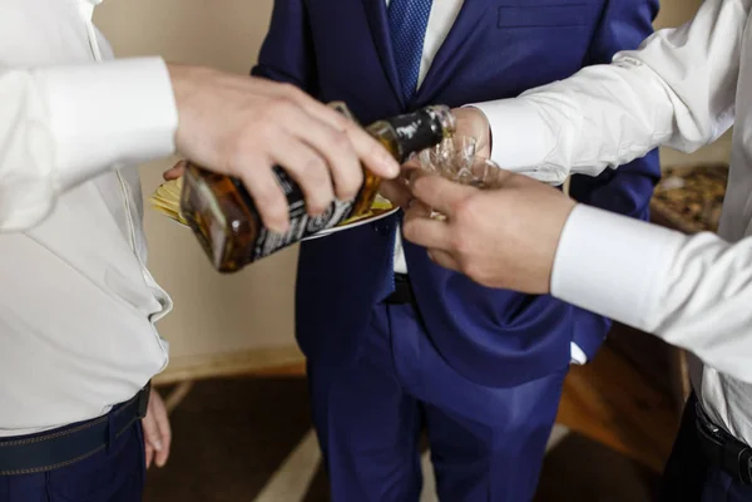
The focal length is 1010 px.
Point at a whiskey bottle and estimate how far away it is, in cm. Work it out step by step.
Position in the image: (241, 212)
Edge pixels: (196, 235), (454, 124)
Size in pixels = sqrt((454 - 196)^2 + (235 - 124)^2) = 281 px
Actual size: about 25.0 cm
Depth = focal length * actual size / size in pixels = 1010 * 25.0 / 281 = 89.9 cm
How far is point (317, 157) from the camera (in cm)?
87.7
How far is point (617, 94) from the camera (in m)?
1.262
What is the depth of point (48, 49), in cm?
101.4
